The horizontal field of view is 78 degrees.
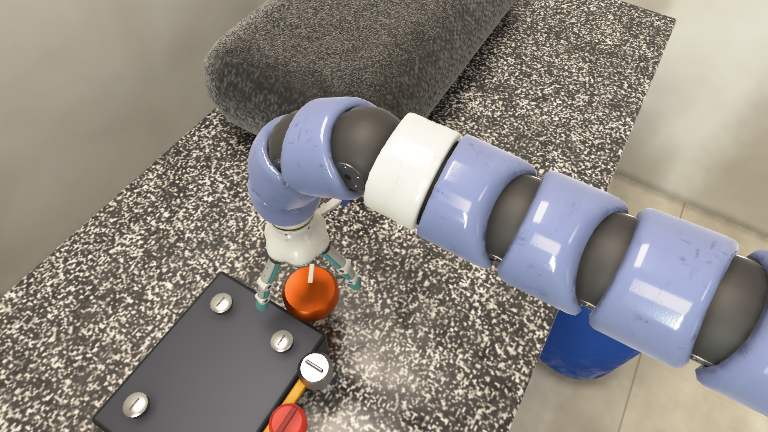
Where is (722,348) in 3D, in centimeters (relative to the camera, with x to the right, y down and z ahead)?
(23.0, 9.0, 32.3)

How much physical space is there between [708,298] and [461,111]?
0.912 metres

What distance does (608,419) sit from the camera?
1.605 metres

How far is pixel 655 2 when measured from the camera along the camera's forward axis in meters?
1.599

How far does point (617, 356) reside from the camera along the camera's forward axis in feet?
4.636

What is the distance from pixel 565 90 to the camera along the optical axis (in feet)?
4.025

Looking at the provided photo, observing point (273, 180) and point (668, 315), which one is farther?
point (273, 180)

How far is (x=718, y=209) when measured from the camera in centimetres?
205.4

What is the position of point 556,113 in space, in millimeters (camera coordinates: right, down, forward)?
(427, -254, 1180)

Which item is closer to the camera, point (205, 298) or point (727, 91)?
point (205, 298)

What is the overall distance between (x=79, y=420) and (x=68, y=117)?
45.16 inches

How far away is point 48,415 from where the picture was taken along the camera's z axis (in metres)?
0.768

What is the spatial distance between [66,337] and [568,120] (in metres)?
1.154

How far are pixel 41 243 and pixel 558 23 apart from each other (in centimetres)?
185.0

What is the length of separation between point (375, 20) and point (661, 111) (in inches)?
55.16

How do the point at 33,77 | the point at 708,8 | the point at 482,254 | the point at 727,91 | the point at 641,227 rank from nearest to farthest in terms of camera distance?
the point at 641,227
the point at 482,254
the point at 33,77
the point at 708,8
the point at 727,91

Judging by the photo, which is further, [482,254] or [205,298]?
[205,298]

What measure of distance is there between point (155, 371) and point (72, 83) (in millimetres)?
1211

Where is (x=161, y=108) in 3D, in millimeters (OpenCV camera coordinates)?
(-874, -422, 1872)

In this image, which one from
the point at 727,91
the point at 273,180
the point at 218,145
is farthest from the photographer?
the point at 727,91

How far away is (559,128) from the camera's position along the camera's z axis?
115.2 centimetres

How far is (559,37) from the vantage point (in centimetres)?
134.7

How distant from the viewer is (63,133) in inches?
61.24
